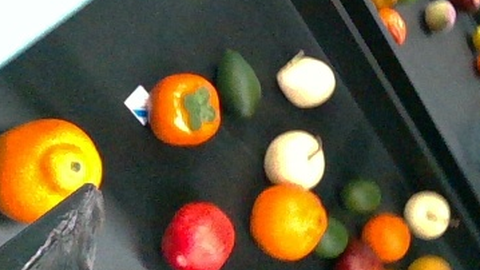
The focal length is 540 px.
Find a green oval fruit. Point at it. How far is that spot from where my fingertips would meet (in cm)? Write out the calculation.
Where the fingertips would meet: pixel (310, 205), depth ≈ 10.2 cm
Green oval fruit: pixel (240, 87), depth ≈ 70.2 cm
Forward = object depth − fingertip depth = 70.2 − 10.2 = 60.0 cm
Right of the fingertips ≈ -4.0 cm
Down from the fingertips ≈ -2.9 cm
Distance = √(forward² + right² + down²) = √(60.0² + (-4.0)² + (-2.9)²) = 60.2 cm
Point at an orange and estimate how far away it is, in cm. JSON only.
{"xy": [43, 159], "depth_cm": 43.1}
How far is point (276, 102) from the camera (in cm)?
81.4
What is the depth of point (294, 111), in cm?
84.9
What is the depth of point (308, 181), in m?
0.733
